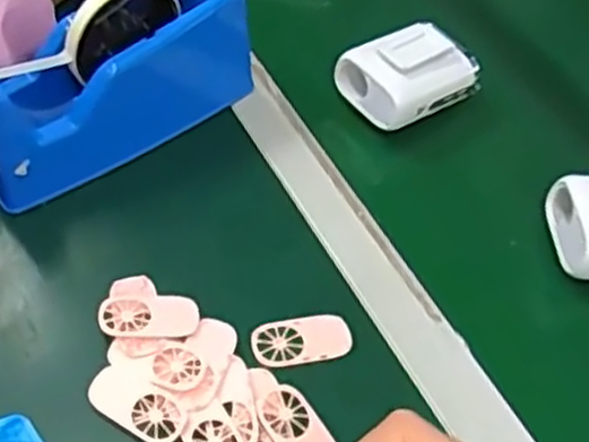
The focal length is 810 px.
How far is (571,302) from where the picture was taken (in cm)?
57.6

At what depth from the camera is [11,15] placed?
54.0 cm

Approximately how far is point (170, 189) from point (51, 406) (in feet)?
0.547

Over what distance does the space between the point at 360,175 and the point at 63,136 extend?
23.3 cm

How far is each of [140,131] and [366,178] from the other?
181mm

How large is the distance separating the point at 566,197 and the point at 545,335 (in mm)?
102

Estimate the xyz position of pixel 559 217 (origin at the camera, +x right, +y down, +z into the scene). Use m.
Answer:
(0.169, -0.002, 0.550)

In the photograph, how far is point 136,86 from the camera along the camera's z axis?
0.526 meters

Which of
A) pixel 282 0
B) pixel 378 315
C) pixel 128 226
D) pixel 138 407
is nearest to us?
pixel 138 407

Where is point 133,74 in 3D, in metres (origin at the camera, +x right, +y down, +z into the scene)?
(-0.104, -0.095, 0.518)

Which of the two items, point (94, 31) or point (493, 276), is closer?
point (94, 31)

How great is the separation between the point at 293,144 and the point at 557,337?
0.734 ft

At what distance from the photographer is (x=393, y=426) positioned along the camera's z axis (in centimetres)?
29.9

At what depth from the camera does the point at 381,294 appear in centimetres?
50.4

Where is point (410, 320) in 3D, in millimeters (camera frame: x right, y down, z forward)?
(69, 60, 498)

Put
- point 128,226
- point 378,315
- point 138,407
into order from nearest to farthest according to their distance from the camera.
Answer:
point 138,407 < point 378,315 < point 128,226

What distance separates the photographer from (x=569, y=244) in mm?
526

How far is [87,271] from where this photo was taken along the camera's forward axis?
532mm

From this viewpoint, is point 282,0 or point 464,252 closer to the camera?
point 464,252

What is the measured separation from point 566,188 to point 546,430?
17.3 cm

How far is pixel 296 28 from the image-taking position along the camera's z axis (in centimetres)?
75.5

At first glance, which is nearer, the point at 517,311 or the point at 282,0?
the point at 517,311

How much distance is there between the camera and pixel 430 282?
0.596 metres
